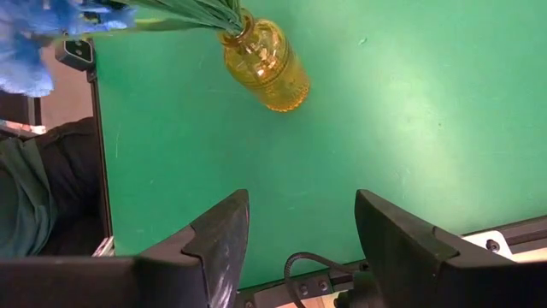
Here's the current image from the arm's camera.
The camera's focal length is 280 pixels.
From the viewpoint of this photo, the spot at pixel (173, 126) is 42.0 cm away.
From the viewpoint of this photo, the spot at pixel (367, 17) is 33.9 cm away.
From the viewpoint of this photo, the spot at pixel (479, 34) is 28.7 cm away.
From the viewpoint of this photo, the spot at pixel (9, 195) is 56.4 cm away.
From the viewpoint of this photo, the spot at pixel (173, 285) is 4.8 cm away.
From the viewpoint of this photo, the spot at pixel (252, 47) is 21.7 cm away.
